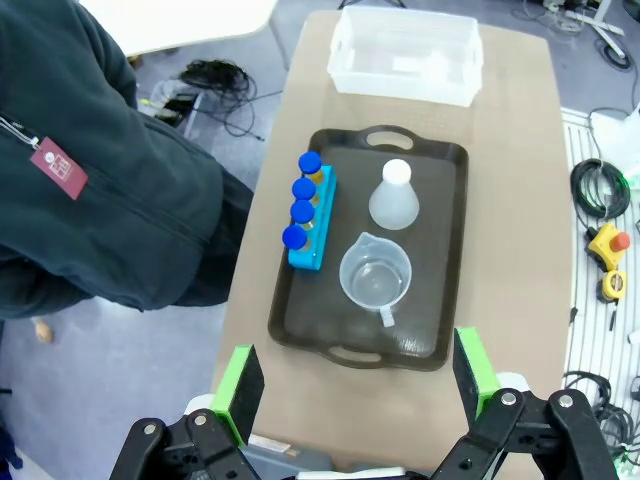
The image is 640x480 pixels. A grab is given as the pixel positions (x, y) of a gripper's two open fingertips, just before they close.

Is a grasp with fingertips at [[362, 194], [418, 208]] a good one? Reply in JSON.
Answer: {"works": false, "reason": "slips"}

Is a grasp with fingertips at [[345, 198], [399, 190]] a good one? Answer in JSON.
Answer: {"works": false, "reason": "finger_hits_object"}

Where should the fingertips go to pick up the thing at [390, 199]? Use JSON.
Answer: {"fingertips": [[371, 183], [420, 187]]}

